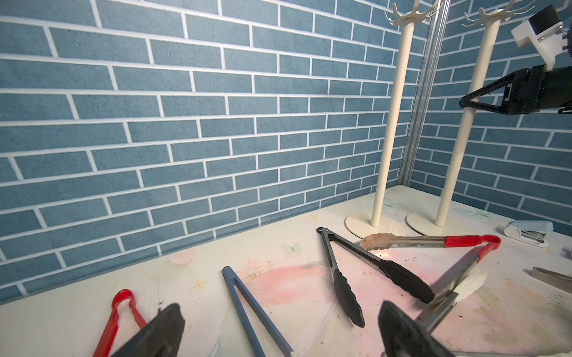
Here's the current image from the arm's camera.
Find the depth of the point at (x=231, y=314).
a) 29.8 cm
b) 10.5 cm
c) 17.7 cm

a)

Has the point at (x=315, y=328) got more than 13 cm of space between it and the camera?
a) No
b) Yes

b)

Find the distance between the point at (x=302, y=79) and the camera.
a) 49.3 cm
b) 11.3 cm
c) 23.6 cm

a)

I need the actual distance from the point at (x=179, y=129) to the point at (x=231, y=314), not the on-screen one.
a) 62.7 cm
b) 119.7 cm
c) 32.8 cm

c)

